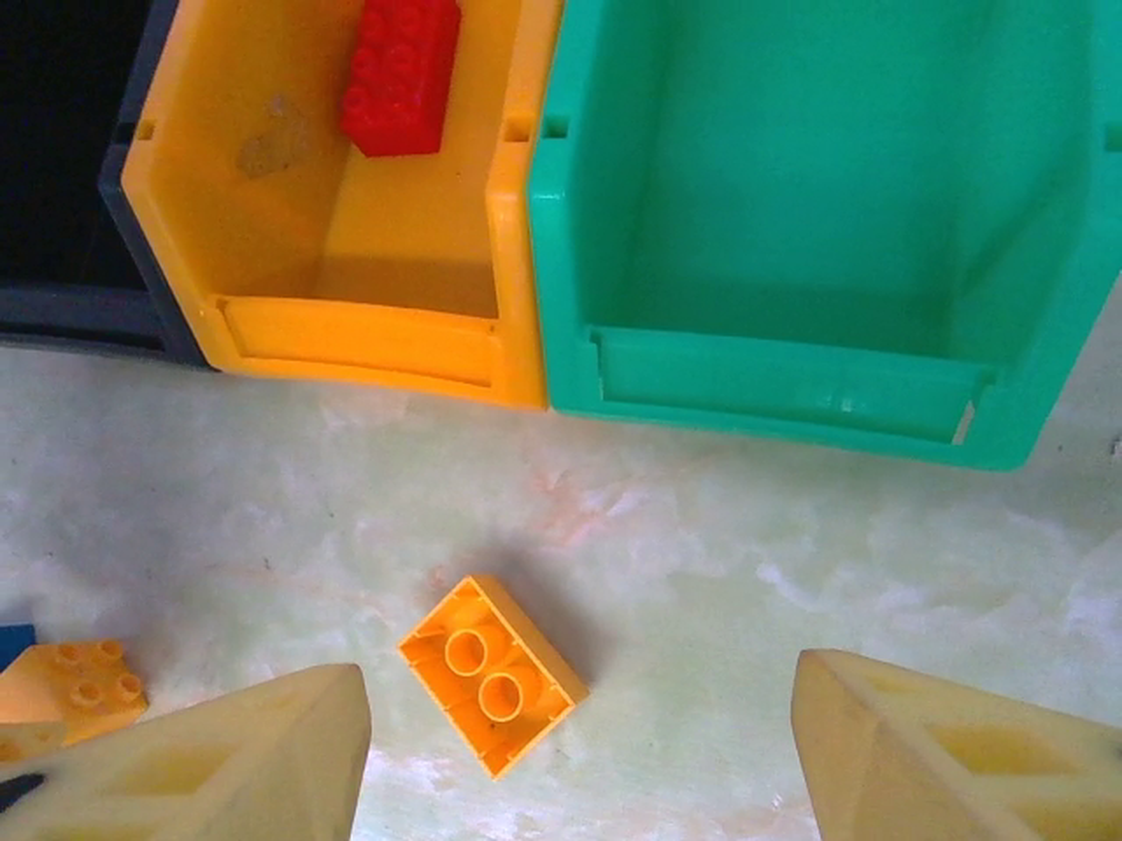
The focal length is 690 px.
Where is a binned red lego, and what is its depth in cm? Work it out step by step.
Location: (395, 100)
Endpoints: (351, 69), (450, 84)
Size in pixels = √((450 - 351)² + (84 - 69)²) = 100 px
Actual size ≈ 3.6 cm
Distance from the camera = focal length · actual size / size in pixels = 690 · 3.6 / 100 = 24.8 cm
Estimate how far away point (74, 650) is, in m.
0.233
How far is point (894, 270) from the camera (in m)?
0.207
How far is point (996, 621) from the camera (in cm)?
18.3
